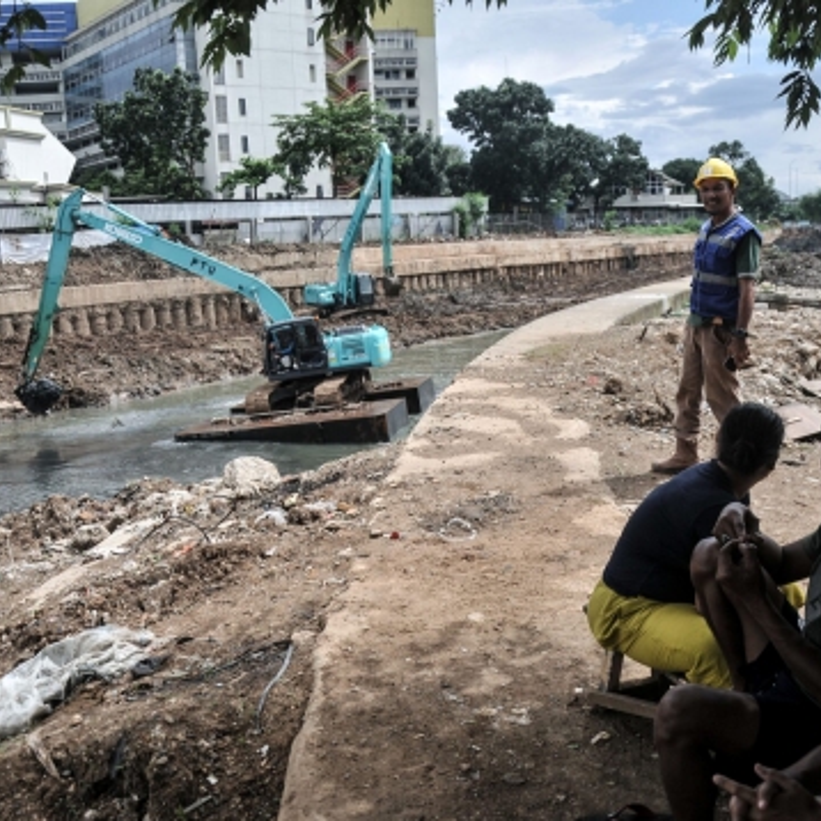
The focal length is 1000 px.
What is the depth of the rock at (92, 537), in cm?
878.9
